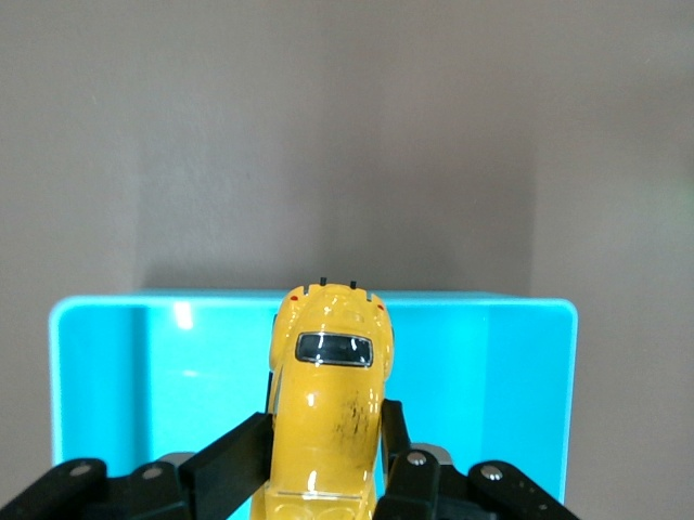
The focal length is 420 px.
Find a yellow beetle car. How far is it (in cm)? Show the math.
Position in the image: (331, 349)
Edge pixels: (268, 396), (380, 410)
Apparent span = √((380 − 268)² + (410 − 396)²) = 113 px
Actual span ≈ 4.1 cm
Distance from the camera = focal length × actual span ÷ apparent span = 420 × 4.1 ÷ 113 = 15.2 cm
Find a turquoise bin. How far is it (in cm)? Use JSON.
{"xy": [157, 373], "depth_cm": 33.2}
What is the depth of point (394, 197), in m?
0.358
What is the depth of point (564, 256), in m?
0.393
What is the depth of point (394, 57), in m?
0.350
